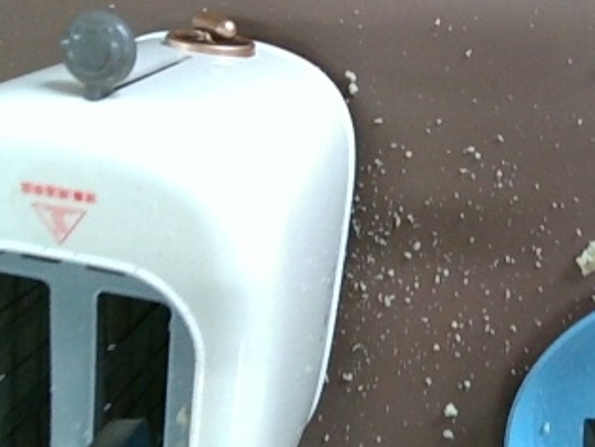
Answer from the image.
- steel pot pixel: not in frame
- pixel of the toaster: [127, 245]
